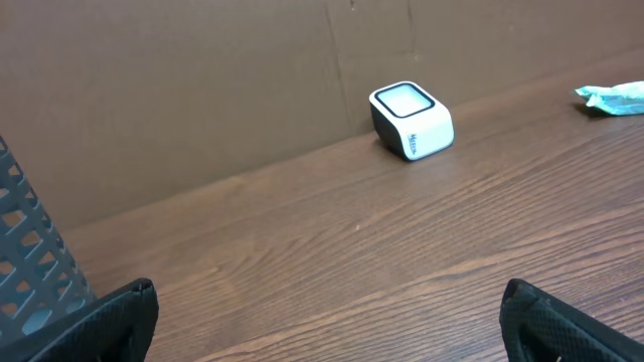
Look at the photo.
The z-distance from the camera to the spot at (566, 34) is 65cm.
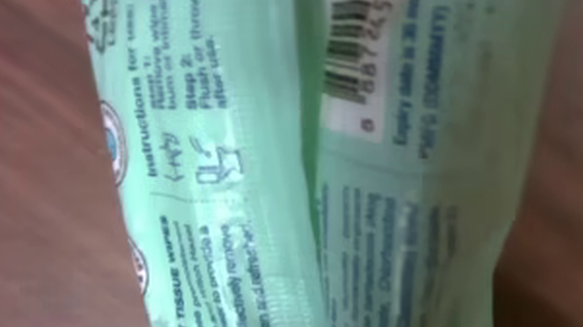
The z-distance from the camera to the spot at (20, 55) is 14cm.
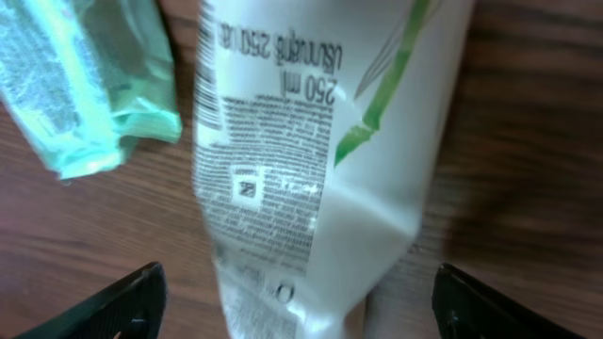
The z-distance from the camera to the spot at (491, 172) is 9cm.
